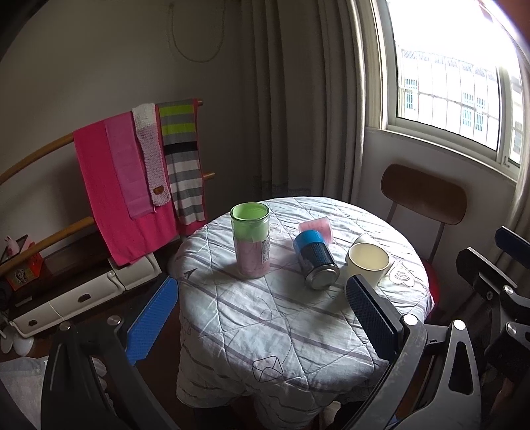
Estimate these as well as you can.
**I'm about to grab the blue-capped dark can. How wide is it? I need it in mm. Format: JSON**
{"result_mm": 57}

**Say the depth of the white paper cup at (368, 260). I need it in mm. Format: JSON**
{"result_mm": 308}

**Is it the pink cup at (321, 224) or the quilted striped cloth at (177, 115) that's farther from the camera? Format: JSON**
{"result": "quilted striped cloth"}

